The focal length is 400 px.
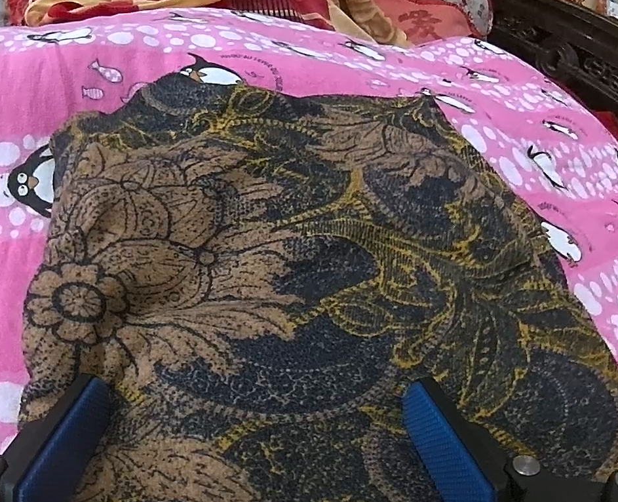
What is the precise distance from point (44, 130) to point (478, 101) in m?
0.35

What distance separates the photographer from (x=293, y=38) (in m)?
0.36

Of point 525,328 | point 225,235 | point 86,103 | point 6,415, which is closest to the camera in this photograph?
point 6,415

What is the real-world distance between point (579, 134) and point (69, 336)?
509 mm

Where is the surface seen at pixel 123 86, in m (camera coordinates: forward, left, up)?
(0.211, 0.109, 0.102)

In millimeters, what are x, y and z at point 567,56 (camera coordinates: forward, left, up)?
(951, -821, 602)

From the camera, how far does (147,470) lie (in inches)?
3.32

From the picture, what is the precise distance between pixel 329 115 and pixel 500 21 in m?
1.34

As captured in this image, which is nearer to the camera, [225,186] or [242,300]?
[242,300]

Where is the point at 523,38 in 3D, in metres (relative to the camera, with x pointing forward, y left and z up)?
(1.066, -0.735, 0.703)

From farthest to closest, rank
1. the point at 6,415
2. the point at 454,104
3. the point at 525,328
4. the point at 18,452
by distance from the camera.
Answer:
the point at 454,104 > the point at 525,328 > the point at 6,415 > the point at 18,452

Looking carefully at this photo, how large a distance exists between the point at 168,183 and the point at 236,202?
1.15 inches

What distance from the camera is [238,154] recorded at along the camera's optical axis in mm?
171

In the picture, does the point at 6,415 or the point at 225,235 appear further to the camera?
the point at 225,235

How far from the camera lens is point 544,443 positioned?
98mm

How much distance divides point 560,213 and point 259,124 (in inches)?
9.27

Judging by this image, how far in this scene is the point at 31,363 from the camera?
9.4 cm

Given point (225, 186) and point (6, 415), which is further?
point (225, 186)

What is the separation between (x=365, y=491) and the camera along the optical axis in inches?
3.43

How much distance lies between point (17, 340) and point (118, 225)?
62mm

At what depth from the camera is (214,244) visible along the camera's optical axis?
151 mm

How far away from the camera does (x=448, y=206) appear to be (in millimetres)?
170

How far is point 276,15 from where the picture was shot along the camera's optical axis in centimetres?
64.3
